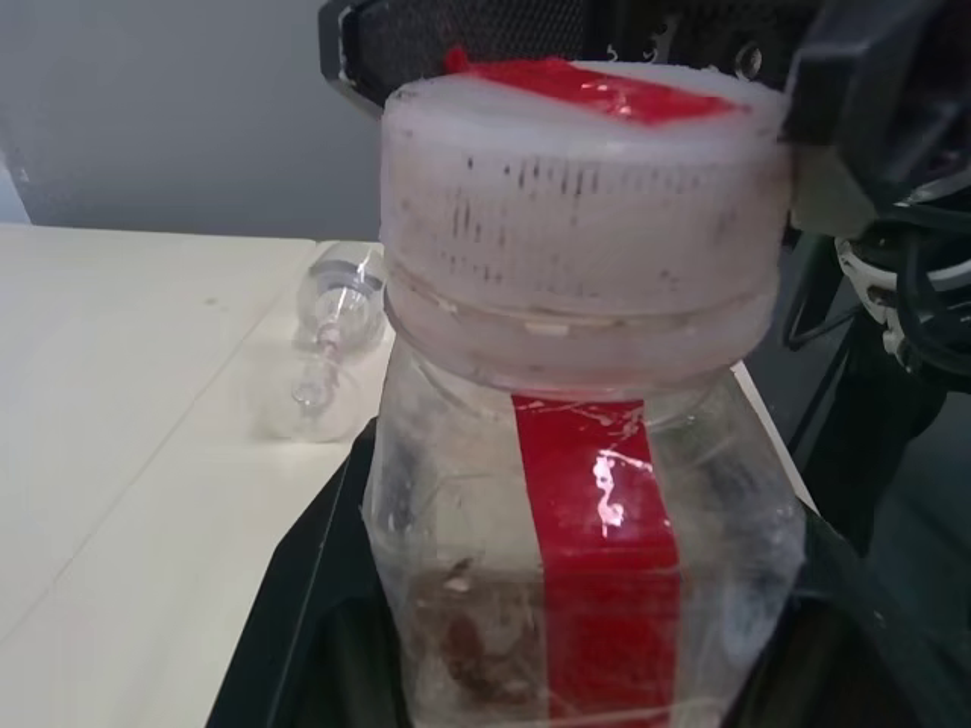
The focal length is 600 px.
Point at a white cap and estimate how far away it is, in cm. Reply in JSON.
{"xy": [574, 246], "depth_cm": 5.5}
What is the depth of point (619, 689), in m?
0.061
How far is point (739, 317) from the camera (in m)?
0.061
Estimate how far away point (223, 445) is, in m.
0.368
